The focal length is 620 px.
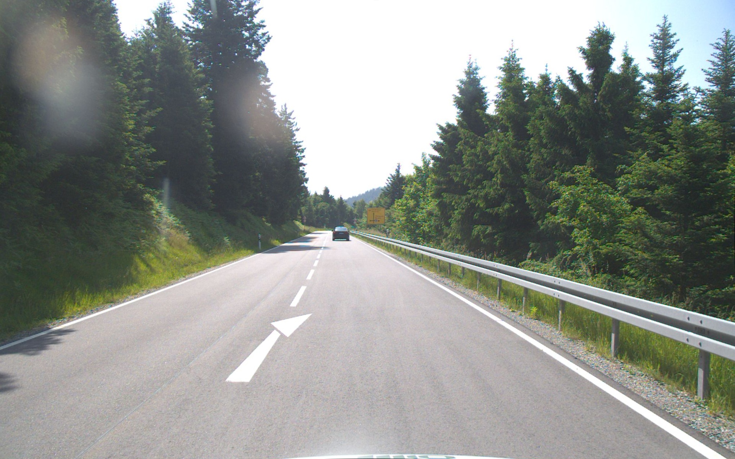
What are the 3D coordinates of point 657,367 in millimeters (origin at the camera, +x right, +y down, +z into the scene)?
(3106, 1480, 6766)

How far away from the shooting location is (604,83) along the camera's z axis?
29.7m

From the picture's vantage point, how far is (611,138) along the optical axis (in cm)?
3069

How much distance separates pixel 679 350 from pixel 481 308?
17.6ft

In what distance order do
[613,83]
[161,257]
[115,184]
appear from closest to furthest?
1. [115,184]
2. [161,257]
3. [613,83]

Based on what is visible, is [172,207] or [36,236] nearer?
[36,236]

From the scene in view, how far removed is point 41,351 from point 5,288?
18.4 feet

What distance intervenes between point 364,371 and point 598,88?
28.4 meters

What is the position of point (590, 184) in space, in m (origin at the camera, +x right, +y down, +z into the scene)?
(9.07, -1.64, 25.89)

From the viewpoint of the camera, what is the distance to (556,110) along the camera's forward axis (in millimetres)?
32306

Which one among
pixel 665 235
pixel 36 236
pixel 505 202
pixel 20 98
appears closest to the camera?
pixel 20 98

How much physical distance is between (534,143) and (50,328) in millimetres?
26340

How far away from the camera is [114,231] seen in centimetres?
2159

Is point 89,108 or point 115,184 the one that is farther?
point 115,184

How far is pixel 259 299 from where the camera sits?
1317 centimetres

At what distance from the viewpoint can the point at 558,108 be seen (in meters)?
32.3

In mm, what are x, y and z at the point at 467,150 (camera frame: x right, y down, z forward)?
(6091, -4621, 39846)

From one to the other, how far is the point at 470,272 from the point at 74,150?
12727 mm

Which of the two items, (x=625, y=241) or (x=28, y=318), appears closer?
(x=28, y=318)

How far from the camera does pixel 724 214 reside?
21.2 metres

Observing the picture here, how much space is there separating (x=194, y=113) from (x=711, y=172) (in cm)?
3193

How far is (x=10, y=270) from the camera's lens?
13.5 metres

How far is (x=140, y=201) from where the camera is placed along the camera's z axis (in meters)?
30.4
